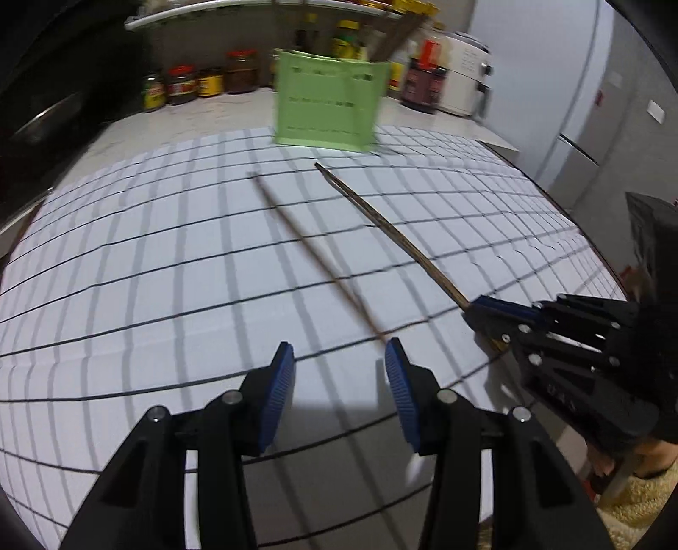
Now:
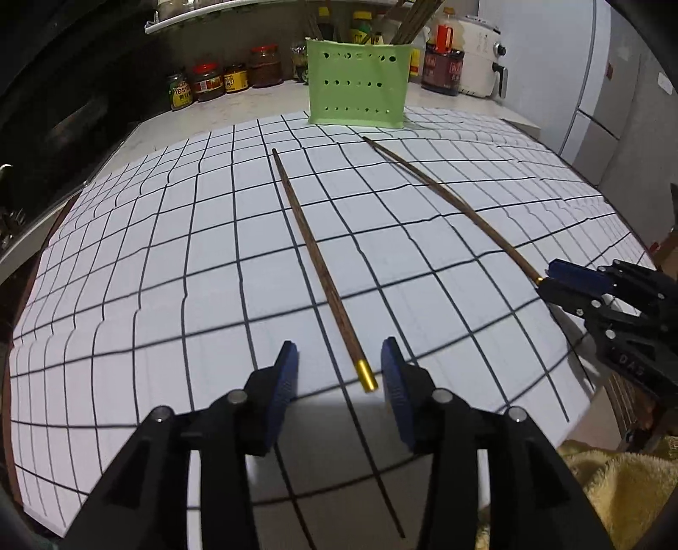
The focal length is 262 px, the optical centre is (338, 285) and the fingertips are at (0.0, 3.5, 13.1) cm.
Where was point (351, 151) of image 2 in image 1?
[306, 181]
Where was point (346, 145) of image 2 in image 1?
[301, 173]
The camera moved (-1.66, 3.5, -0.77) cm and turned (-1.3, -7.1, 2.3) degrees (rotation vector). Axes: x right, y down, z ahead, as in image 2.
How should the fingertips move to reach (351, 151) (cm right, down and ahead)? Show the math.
Match in image 1: (306, 181)
Lens distortion: too large to triangulate
Estimated depth: about 26.4 cm
Right of the camera: about 1.5 cm
Down from the camera: about -15.0 cm
Offset = (right, down, depth) - fingertips = (1.5, -15.0, 26.4) - (0.0, 3.5, 13.1) = (1.5, -18.5, 13.3) cm
Would closing now pinch that exact spot? no
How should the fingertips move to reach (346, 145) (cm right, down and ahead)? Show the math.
Match in image 1: (301, 173)
Lens distortion: too large to triangulate
Estimated depth: about 27.3 cm
Right of the camera: about 0.9 cm
Down from the camera: about -16.3 cm
Offset = (right, down, depth) - fingertips = (0.9, -16.3, 27.3) - (0.0, 3.5, 13.1) = (0.9, -19.8, 14.2) cm
Would closing now pinch that exact spot? no
